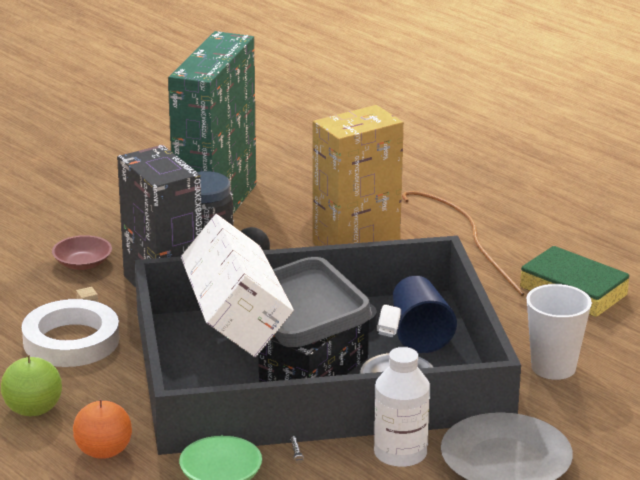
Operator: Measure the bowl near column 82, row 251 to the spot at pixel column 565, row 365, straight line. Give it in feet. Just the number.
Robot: 2.2
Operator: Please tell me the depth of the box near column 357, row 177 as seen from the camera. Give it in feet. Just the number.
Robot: 7.3
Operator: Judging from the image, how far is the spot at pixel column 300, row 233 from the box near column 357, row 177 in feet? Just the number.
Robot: 0.5
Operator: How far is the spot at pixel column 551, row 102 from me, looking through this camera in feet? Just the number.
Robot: 8.9
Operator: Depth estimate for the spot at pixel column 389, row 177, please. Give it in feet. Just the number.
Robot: 7.4
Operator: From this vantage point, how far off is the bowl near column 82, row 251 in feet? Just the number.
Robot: 7.5
